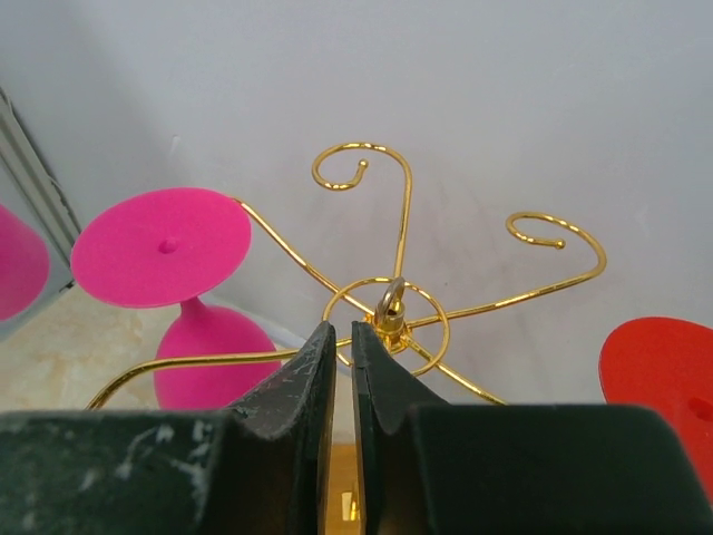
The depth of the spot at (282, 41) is 31.0 centimetres.
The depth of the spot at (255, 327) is 26.7 centimetres.
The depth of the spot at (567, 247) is 31.7 centimetres.
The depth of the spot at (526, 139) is 27.8 centimetres.
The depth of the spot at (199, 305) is 22.6 centimetres.
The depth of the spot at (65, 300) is 59.7 centimetres.
